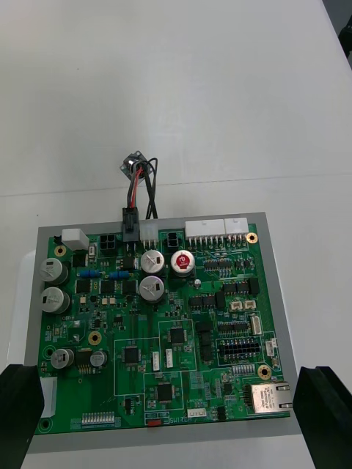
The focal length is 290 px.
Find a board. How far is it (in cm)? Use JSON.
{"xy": [218, 346], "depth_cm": 20.9}
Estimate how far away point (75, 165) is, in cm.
43.9
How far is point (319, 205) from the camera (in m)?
0.406
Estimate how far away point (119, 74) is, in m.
0.517
